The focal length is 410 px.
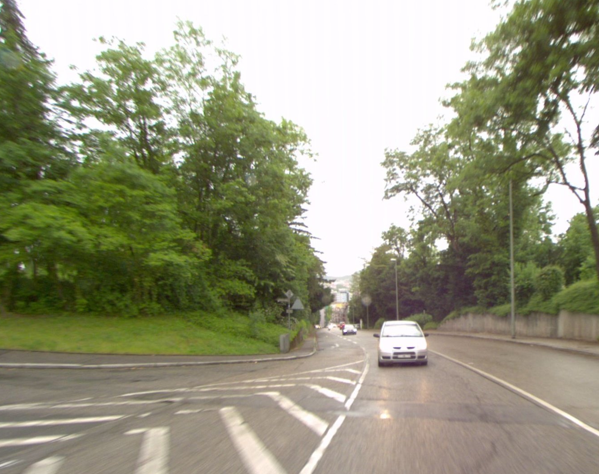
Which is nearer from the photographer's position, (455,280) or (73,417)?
(73,417)

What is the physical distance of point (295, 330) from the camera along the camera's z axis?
2941 cm

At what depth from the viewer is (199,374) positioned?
1408cm

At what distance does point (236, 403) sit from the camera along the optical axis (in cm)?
842

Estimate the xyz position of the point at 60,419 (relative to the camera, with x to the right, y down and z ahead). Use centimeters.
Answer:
(-410, 330, 826)

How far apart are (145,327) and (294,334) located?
9536 millimetres

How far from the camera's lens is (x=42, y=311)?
823 inches

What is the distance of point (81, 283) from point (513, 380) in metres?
18.8

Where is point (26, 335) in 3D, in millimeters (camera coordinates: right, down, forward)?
(-9472, 3820, 17814)

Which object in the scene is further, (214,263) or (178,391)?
(214,263)

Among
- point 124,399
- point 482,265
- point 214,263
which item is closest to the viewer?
point 124,399

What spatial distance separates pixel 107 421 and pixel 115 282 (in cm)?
1577

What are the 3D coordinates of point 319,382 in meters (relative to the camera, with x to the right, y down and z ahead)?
(0.54, 3.82, 10.73)

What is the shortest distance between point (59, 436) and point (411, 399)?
5.72 meters

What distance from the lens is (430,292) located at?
4282 centimetres

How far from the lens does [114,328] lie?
787 inches

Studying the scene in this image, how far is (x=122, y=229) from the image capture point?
2096 centimetres

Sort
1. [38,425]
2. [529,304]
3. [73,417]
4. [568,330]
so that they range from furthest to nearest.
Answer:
[529,304], [568,330], [73,417], [38,425]

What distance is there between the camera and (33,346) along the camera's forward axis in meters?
16.7

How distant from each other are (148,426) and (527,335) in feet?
69.9

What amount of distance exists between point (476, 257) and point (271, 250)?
49.2ft

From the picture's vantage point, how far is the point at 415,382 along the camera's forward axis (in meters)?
9.61

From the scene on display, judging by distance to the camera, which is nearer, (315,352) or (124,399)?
(124,399)
